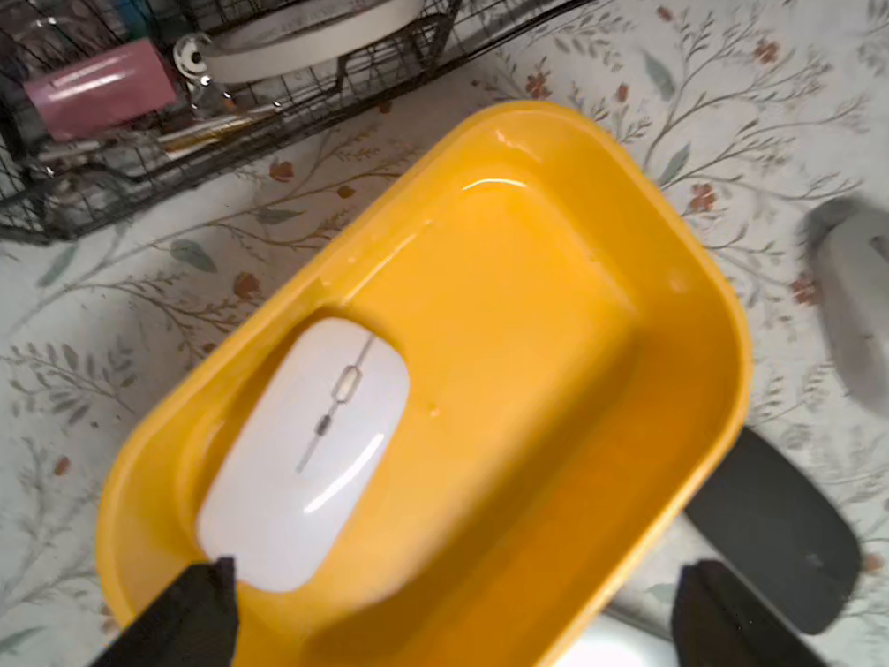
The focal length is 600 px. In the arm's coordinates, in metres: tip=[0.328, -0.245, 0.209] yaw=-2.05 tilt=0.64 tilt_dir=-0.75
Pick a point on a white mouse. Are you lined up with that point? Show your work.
White mouse: at (305, 450)
Going straight down, the gripper lands at: (369, 440)
Error right in the picture: about -0.027 m
Error up in the picture: about -0.003 m
Picture right, in the arm's axes = (cos(yaw), sin(yaw)) = (cos(-2.05), sin(-2.05)) = (-0.461, -0.887)
Picture up, in the arm's axes = (-sin(yaw), cos(yaw)) = (0.887, -0.461)
Move = error right * picture right + error up * picture up = -0.027 * (-0.461, -0.887) + (-0.003) * (0.887, -0.461) = (0.010, 0.025) m
New position = tip + move = (0.328, -0.245) + (0.010, 0.025) = (0.338, -0.220) m
Length of the move = sqrt(0.010^2 + 0.025^2) = 0.027 m
Lined up (within 0.02 m)? 0.027 >= 0.02, so no
